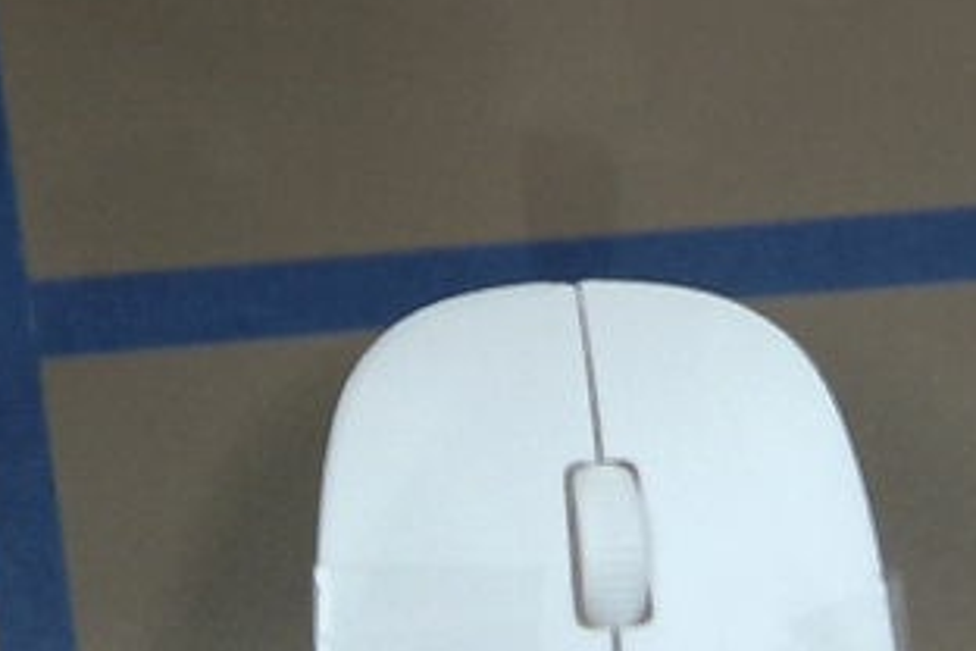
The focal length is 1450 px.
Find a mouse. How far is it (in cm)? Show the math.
Pixel: (608, 640)
Edges: (314, 579), (883, 579)
Span in pixels = 883 - 314 = 569 px
Physical span: about 4.9 cm
Depth = focal length * physical span / span in pixels = 1450 * 4.9 / 569 = 12.5 cm
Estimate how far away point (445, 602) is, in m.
0.123
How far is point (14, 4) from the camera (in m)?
0.166
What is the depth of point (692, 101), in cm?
17.8
